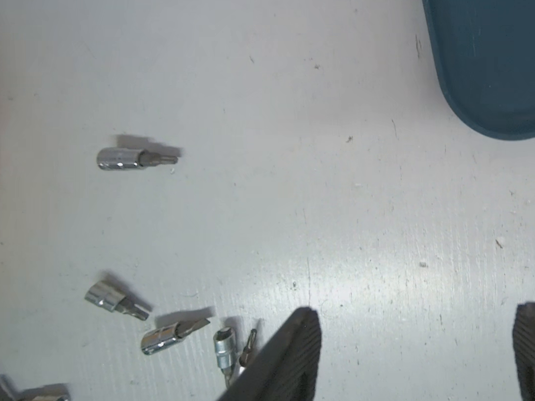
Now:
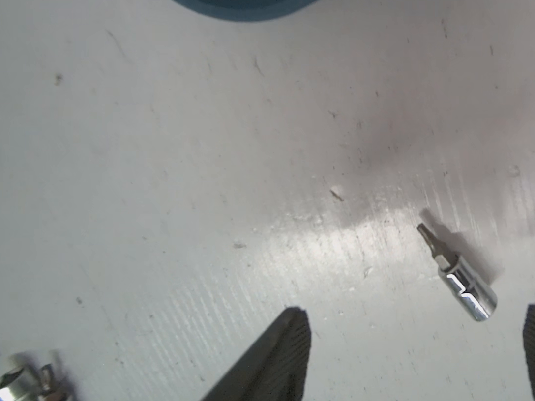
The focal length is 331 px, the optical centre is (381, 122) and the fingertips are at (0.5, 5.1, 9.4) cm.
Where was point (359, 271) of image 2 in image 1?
[499, 298]
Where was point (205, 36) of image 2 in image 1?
[449, 134]
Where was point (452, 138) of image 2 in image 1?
out of view
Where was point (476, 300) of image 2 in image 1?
out of view
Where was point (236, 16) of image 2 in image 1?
[487, 133]
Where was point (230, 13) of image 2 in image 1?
[485, 131]
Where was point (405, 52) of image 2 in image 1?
out of view
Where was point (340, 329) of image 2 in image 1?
[473, 341]
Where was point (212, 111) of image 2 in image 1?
[436, 176]
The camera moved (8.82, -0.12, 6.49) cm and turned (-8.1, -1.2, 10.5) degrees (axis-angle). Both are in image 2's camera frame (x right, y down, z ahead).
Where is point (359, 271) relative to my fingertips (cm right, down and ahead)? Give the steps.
In image 1: (499, 298)
Lens distortion: small
With the camera's turn undone = (499, 298) rotated by (8.1, 1.2, -10.5) degrees = (524, 220)
Parallax in x = 524 - 359 = 165 px
Pixels from centre = 524 - 381 = 143 px
Depth = (focal length × move right - pixels from centre × move ahead) / parallax = (331 × 8.82 - 143 × 6.49) / 165 = (2919.42 - 928.07) / 165 = 1991.35 / 165 = 12.1 cm
Right of the camera ≈ -0.8 cm
Down from the camera ≈ 5.1 cm
From the fingertips = (right, down, depth) - fingertips = (-0.8, 5.1, 12.1) - (0.5, 5.1, 9.4) = (-1.3, 0.0, 2.7) cm
Between the fingers? no
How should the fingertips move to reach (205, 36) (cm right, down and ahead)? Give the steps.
In image 1: (449, 134)
Lens distortion: small
With the camera's turn undone = (449, 134) rotated by (8.1, 1.2, -10.5) degrees = (454, 74)
Parallax in x = 454 - 205 = 249 px
Pixels from centre = 454 - 381 = 73 px
Depth = (focal length × move right - pixels from centre × move ahead) / parallax = (331 × 8.82 - 73 × 6.49) / 249 = (2919.42 - 473.77) / 249 = 2445.65 / 249 = 9.8 cm
Right of the camera ≈ -5.2 cm
Down from the camera ≈ -2.4 cm
From the fingertips = (right, down, depth) - fingertips = (-5.2, -2.4, 9.8) - (0.5, 5.1, 9.4) = (-5.7, -7.5, 0.4) cm
Between the fingers? no
